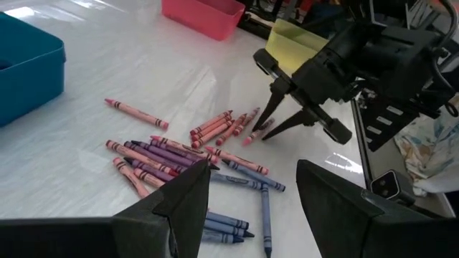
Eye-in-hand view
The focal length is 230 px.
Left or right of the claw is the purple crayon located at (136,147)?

left

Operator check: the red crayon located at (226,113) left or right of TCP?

left

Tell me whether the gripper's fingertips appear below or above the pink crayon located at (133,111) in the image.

below

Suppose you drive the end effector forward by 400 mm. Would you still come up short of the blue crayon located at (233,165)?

no

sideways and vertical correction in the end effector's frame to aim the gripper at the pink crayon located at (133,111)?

left: 145 mm, down: 26 mm

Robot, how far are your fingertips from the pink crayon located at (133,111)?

257 mm

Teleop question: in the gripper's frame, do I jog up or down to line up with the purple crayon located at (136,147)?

down

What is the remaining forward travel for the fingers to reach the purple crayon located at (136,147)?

157 mm

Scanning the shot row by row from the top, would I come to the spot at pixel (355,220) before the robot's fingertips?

no

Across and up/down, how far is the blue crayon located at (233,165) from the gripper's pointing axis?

left: 8 mm, down: 91 mm

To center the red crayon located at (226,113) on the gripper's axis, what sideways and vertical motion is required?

left: 18 mm, down: 45 mm

